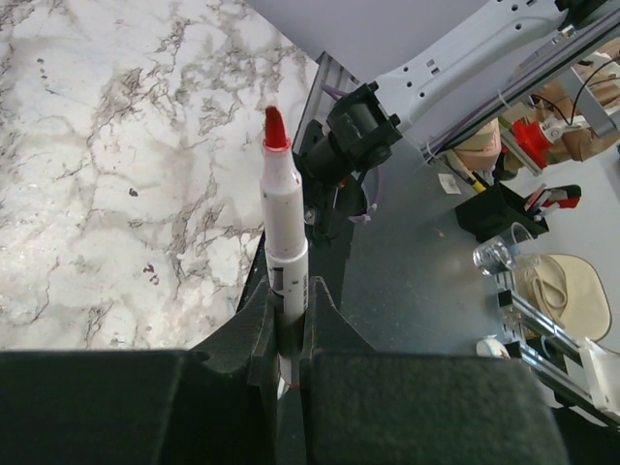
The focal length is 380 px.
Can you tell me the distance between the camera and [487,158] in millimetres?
835

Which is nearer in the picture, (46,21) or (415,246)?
(46,21)

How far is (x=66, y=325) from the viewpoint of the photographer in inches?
11.30

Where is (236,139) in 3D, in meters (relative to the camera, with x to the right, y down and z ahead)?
(-0.098, -0.125, 0.488)

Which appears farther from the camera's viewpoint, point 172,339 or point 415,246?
point 415,246

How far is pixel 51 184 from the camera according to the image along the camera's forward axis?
0.323m

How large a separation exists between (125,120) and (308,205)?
236 mm

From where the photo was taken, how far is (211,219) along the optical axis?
412 mm

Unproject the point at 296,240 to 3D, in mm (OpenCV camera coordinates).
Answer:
(-4, 1, 90)

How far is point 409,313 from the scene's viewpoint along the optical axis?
1.822 ft

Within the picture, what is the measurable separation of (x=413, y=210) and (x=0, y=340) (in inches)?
23.61

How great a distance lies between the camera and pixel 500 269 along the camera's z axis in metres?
0.743

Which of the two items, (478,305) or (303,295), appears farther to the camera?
(478,305)

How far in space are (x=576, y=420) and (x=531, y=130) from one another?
0.955 m

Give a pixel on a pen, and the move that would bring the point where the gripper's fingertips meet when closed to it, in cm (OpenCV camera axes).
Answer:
(283, 228), offset (0.0, -2.1, -6.3)

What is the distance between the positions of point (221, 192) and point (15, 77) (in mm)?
212

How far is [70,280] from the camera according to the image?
30.2cm

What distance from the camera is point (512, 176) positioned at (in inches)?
65.91
